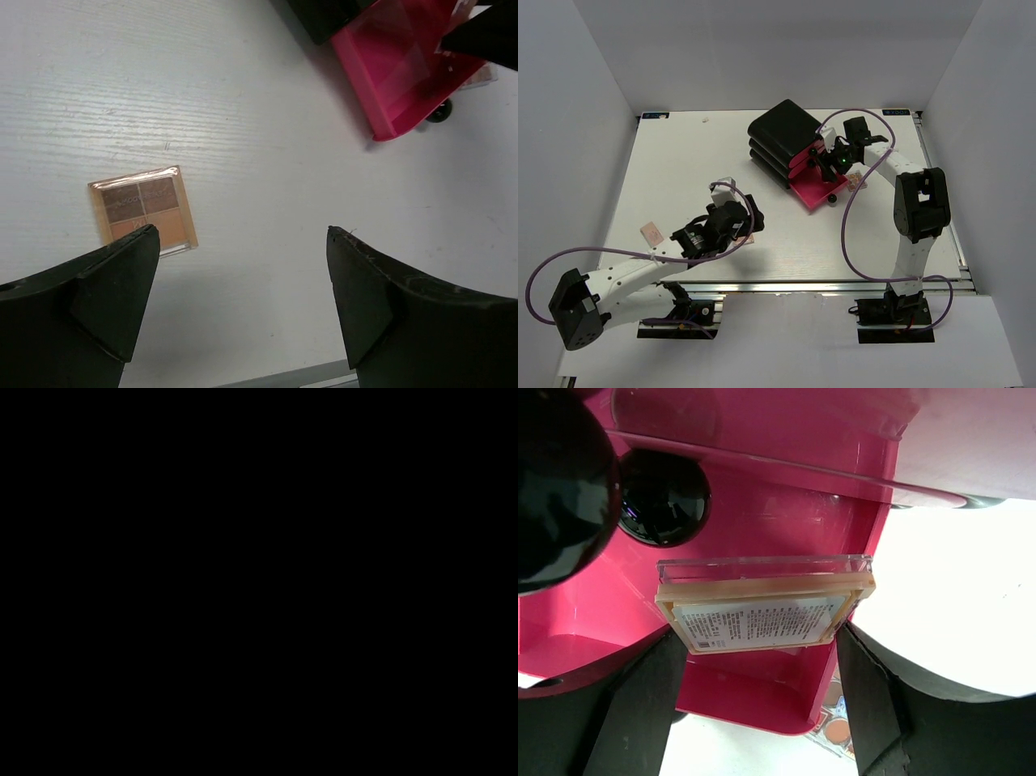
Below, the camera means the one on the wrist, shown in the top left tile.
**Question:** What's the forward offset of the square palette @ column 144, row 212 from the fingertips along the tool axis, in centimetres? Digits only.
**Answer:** 6.3

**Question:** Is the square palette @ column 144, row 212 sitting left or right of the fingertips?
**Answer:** left

